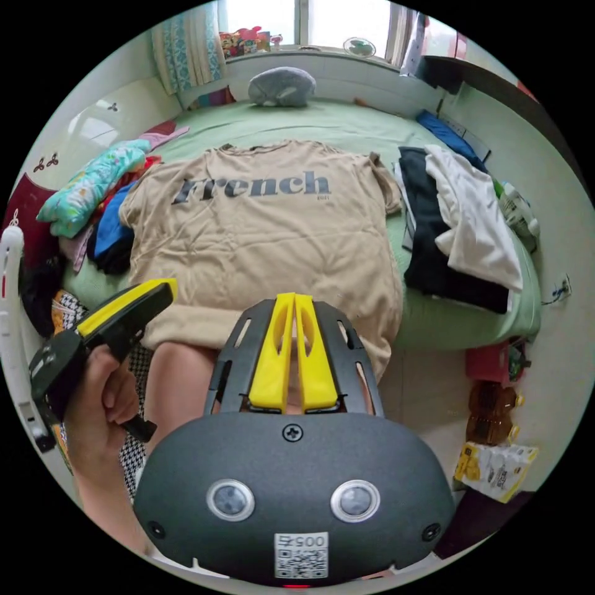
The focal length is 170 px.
point (190, 212) observed depth (centimetres)	32.2
depth of point (437, 243) (centimetres)	21.0
point (327, 397) depth (from camera) (centimetres)	6.0
point (243, 224) distance to camera (centimetres)	31.5
camera depth of point (180, 299) (centimetres)	28.4
point (413, 297) range from camera (centimetres)	26.2
distance camera to point (188, 168) (centimetres)	33.1
dist point (180, 299) to point (437, 243) (centimetres)	45.9
